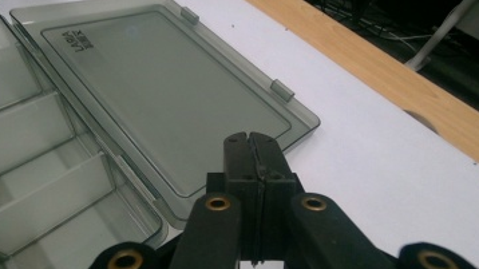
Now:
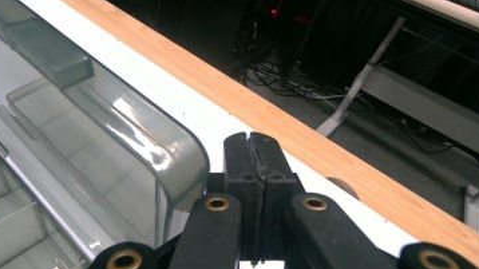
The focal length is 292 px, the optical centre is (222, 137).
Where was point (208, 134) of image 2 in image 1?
[258, 49]
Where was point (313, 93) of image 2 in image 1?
[390, 33]
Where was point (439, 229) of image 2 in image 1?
out of view
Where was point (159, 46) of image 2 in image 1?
out of view
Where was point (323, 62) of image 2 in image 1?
out of view
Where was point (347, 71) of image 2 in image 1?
[438, 6]
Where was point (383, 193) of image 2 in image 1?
[475, 134]
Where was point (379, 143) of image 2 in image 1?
[466, 95]
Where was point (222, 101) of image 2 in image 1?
[279, 17]
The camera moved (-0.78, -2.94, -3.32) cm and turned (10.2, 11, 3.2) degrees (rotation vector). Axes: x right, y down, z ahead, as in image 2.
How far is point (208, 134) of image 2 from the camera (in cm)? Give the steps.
Same point in image 1: (258, 49)
Lens distortion: small
With the camera's turn undone = (258, 49) rotated by (-10.2, -11, -3.2) degrees = (198, 103)
Parallax in y = 103 - 134 = -31 px
Pixels from centre = 103 - 137 = -34 px
Depth = (focal length * move down - pixels from centre * move ahead) / parallax = (292 * (-2.94) - (-34) * (-3.32)) / (-31) = (-858.48 - 112.88) / (-31) = -971.36 / (-31) = 31.3 cm
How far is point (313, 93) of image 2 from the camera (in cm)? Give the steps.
Same point in image 1: (390, 33)
Lens distortion: small
With the camera's turn undone = (390, 33) rotated by (-10.2, -11, -3.2) degrees = (313, 88)
Parallax in y = 88 - 93 = -5 px, too small to triangulate
Depth: about 186.6 cm
